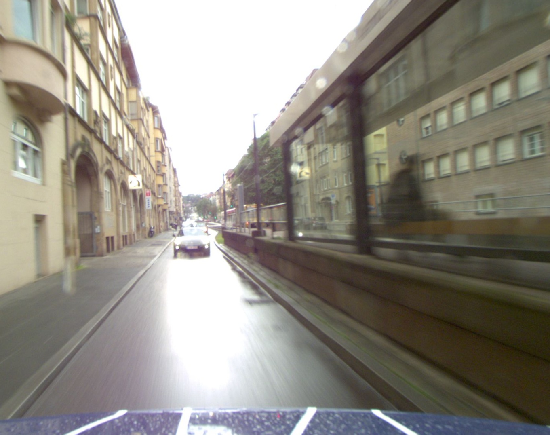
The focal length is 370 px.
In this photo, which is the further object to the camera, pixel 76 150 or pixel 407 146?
pixel 407 146

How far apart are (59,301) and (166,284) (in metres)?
3.03

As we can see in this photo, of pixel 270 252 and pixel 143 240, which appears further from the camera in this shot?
pixel 143 240

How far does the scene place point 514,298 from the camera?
12.0 ft

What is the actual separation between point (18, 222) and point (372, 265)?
7.91 meters

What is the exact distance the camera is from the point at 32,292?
25.7 feet

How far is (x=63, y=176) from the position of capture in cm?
1111

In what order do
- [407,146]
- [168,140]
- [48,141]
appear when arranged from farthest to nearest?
[168,140] > [407,146] > [48,141]

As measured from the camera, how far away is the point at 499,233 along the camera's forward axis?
1399 cm

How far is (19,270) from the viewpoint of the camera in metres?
7.80

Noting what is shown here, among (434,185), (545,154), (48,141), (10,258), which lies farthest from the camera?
(434,185)

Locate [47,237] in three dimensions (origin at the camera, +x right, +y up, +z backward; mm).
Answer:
(-6748, -595, -9694)

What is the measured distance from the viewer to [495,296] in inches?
137

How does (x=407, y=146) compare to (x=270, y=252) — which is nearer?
(x=270, y=252)

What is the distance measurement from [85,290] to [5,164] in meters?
3.57

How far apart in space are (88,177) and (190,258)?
20.2 ft

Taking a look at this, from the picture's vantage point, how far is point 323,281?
19.2ft

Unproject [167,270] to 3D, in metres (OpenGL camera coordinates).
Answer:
(-3.90, -1.88, -12.57)

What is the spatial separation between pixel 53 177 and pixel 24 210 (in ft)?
7.66

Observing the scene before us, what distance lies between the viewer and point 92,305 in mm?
6777

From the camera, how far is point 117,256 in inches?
672

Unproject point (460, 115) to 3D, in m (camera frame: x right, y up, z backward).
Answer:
(12.14, 7.03, -29.39)

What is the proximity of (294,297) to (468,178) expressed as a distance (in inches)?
972
